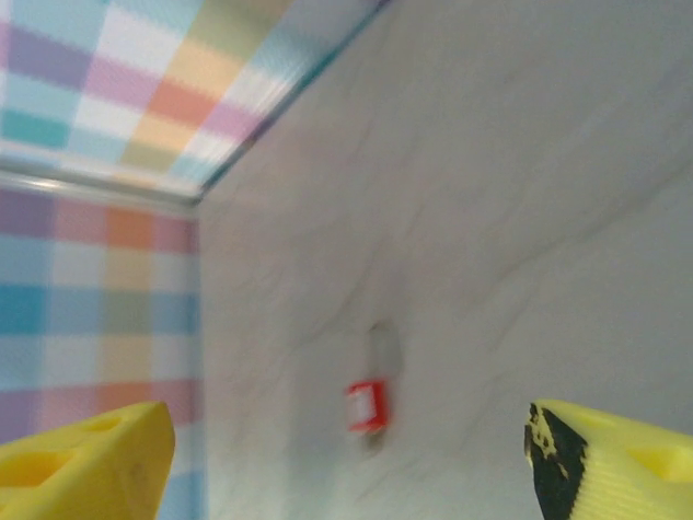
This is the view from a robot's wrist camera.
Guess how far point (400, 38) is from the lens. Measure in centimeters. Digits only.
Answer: 47.8
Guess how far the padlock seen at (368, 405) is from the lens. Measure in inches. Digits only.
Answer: 16.8
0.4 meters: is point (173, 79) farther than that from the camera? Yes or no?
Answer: yes
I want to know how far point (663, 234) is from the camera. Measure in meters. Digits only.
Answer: 0.271
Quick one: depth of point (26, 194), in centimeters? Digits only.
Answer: 76.8
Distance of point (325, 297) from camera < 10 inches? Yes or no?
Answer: no
